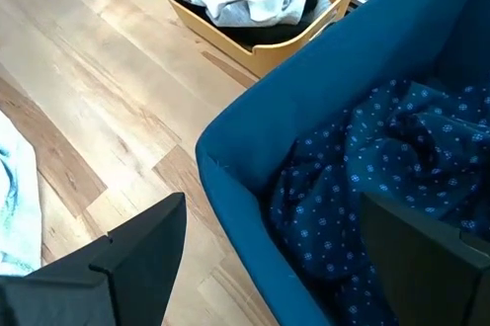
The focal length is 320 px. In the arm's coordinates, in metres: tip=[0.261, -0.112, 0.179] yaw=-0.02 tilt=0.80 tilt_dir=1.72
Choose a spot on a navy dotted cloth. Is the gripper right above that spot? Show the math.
Navy dotted cloth: at (419, 158)
Going straight down, the gripper lands at: (293, 249)
Gap right in the picture ≈ 0.085 m
Gap up in the picture ≈ 0.054 m
Picture right, in the arm's axes = (cos(yaw), sin(yaw)) = (cos(-0.02), sin(-0.02)) = (1.000, -0.020)
Picture up, in the arm's axes = (-sin(yaw), cos(yaw)) = (0.020, 1.000)
Move = gap right × picture right + gap up × picture up = 0.085 × (1.000, -0.020) + 0.054 × (0.020, 1.000) = (0.086, 0.052) m
Goal = tip + move = (0.261, -0.112) + (0.086, 0.052) = (0.347, -0.060) m
Length of the move = √(0.086² + 0.052²) = 0.100 m
Lined up (within 0.02 m)? 0.100 ≥ 0.02, so no
